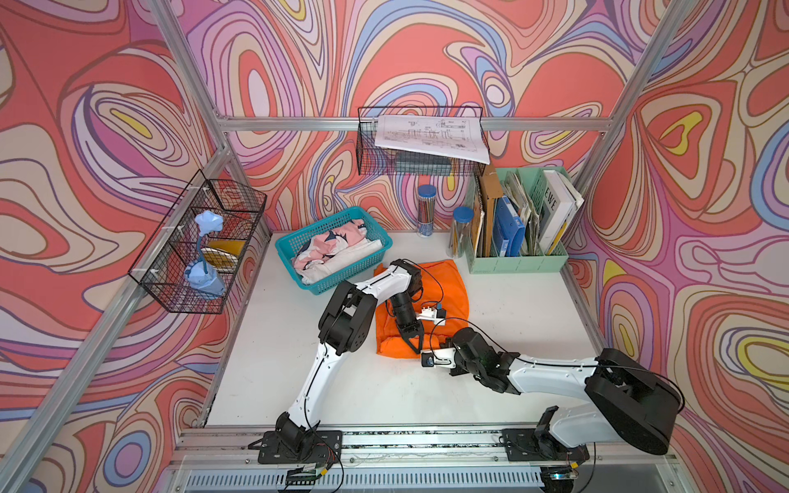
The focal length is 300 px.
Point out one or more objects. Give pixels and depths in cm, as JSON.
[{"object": "short clear tube blue lid", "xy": [462, 247], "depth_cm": 112.0}, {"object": "teal plastic basket", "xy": [329, 252], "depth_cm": 111.0}, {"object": "brown cardboard folder", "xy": [490, 182], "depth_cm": 90.3}, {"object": "yellow roll in basket", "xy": [221, 254], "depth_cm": 71.5}, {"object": "pink white folded clothes", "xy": [350, 240], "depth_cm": 113.9}, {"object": "blue folder", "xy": [508, 224], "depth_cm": 97.5}]
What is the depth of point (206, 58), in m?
0.787
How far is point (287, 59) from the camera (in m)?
0.802
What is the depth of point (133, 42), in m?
0.632
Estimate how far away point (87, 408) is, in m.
0.544
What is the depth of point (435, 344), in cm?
85.6
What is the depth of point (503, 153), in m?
1.017
